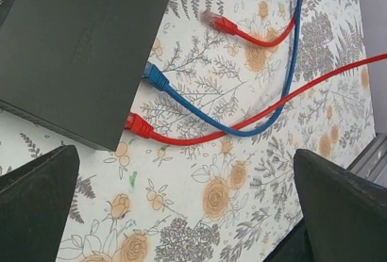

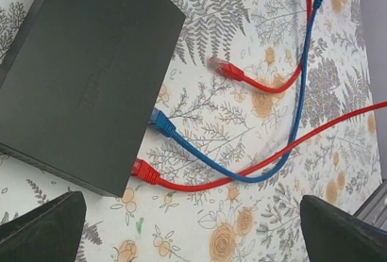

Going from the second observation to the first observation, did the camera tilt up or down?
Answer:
Down.
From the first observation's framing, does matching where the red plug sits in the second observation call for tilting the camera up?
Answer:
Yes.
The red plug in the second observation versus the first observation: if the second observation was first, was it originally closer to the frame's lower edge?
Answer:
Yes.
